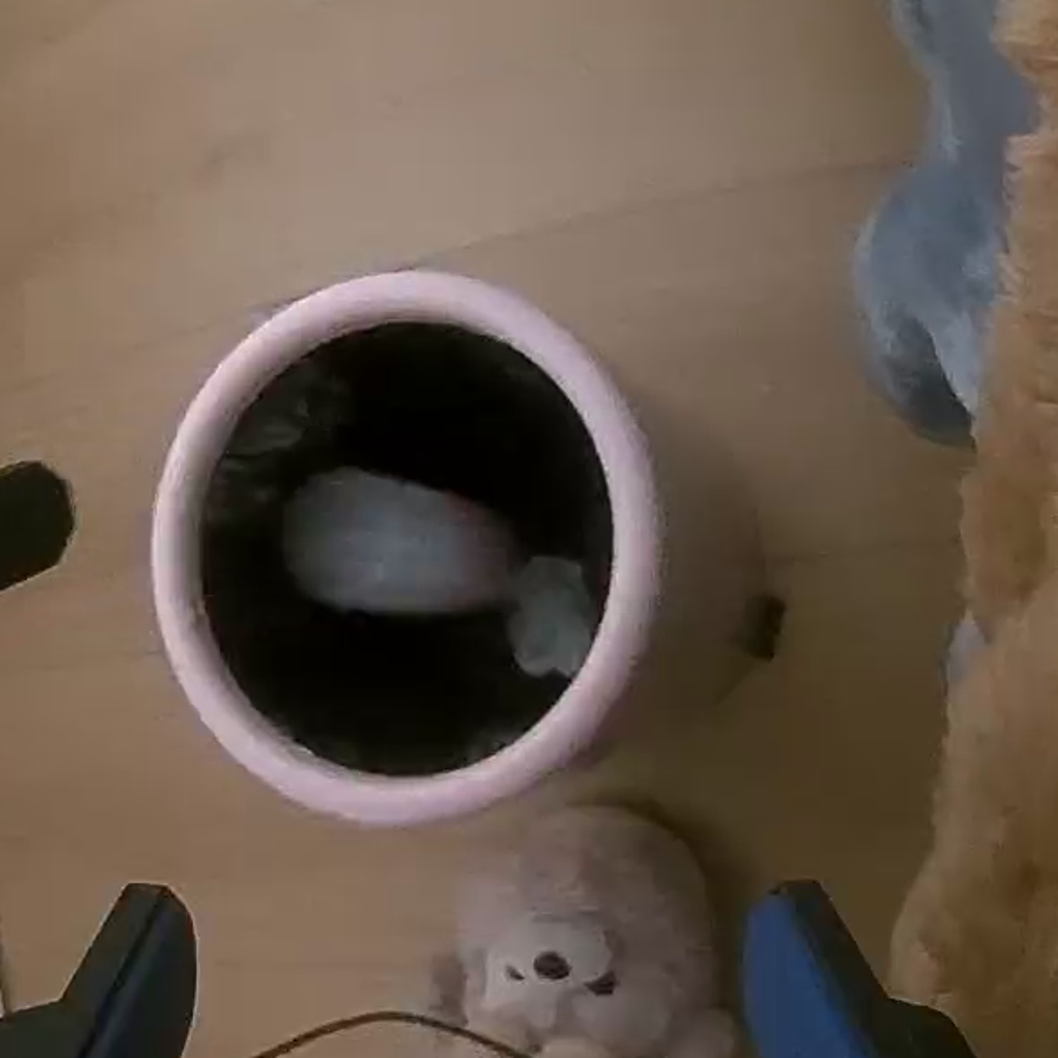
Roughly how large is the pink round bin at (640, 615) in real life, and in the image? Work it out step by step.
Real size ≈ 16.8 cm
Edge pixels: (313, 295), (549, 775)
Size in the image = √((549 − 313)² + (775 − 295)²) = 535 px
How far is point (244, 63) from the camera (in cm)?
62.0
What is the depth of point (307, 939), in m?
0.611
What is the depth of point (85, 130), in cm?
66.7
